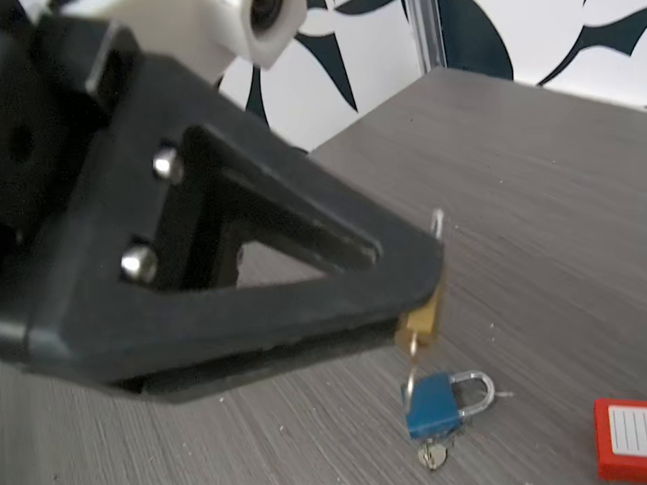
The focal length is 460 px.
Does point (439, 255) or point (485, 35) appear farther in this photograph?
point (485, 35)

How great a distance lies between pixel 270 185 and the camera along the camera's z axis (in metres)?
0.111

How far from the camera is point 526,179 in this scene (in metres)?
0.451

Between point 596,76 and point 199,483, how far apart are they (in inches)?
22.96

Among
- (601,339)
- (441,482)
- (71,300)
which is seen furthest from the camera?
(601,339)

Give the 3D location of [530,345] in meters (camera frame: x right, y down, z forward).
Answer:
(0.150, 0.070, 0.312)

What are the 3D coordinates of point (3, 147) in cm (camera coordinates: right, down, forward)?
(-5.6, -1.5, 9.0)

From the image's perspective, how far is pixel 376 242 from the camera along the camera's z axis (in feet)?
0.347

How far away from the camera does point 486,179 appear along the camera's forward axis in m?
0.474

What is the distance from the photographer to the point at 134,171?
100 mm

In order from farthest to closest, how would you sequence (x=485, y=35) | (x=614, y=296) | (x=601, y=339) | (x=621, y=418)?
(x=485, y=35) → (x=614, y=296) → (x=601, y=339) → (x=621, y=418)

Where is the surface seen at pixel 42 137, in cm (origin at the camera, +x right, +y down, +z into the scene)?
(-5.4, -1.8, 9.8)

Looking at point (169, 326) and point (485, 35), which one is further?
point (485, 35)

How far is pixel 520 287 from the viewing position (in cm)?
35.5

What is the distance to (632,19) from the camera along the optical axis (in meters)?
0.481

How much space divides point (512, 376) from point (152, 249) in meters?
0.275

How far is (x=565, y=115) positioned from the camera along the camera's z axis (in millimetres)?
511

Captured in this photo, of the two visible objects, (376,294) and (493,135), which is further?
(493,135)

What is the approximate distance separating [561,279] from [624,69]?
0.303m

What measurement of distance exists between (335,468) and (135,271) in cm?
25.2

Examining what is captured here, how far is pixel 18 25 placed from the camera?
0.332 ft

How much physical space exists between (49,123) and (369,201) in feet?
0.218

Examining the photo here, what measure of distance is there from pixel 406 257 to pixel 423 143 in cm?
49.2
